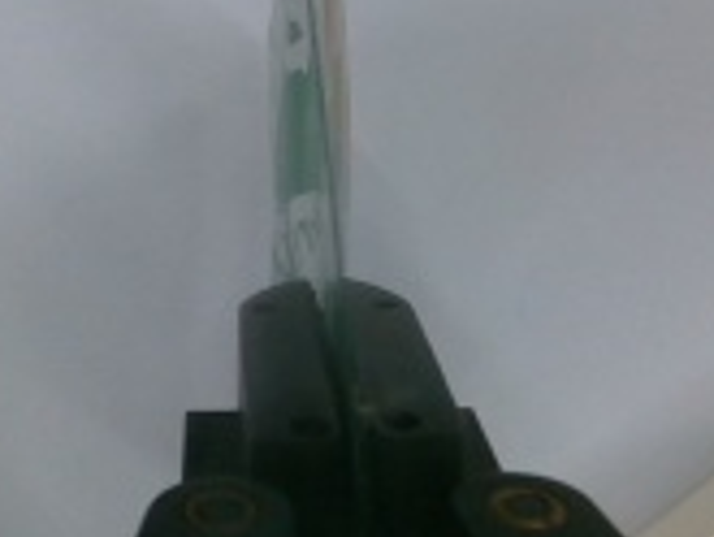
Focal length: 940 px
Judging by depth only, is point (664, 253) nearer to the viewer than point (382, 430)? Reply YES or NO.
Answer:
NO
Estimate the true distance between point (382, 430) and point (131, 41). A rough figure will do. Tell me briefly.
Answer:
About 258 millimetres.
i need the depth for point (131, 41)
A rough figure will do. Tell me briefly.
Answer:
Looks like 312 millimetres.
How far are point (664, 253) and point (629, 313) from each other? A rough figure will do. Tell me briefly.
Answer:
roughly 22 millimetres
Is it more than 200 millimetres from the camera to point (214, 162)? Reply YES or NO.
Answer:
YES
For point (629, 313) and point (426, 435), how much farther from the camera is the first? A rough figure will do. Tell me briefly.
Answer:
Around 239 millimetres, I think.
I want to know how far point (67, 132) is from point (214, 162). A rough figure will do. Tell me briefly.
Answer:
52 millimetres
